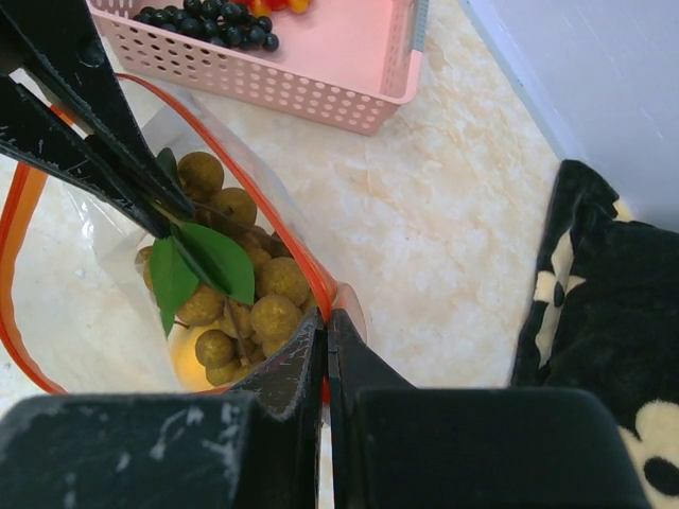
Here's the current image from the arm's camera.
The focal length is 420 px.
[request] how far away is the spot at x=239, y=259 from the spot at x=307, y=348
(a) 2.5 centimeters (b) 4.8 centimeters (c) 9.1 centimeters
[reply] (c)
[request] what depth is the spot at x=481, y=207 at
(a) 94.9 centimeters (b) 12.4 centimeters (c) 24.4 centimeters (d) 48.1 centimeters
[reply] (d)
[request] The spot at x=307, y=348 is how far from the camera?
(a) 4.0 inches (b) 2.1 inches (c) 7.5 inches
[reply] (a)
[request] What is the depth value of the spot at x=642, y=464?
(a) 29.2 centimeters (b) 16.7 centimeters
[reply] (a)
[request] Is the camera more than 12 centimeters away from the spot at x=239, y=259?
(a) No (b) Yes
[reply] (b)
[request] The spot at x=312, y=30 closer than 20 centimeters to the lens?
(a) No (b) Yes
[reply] (a)
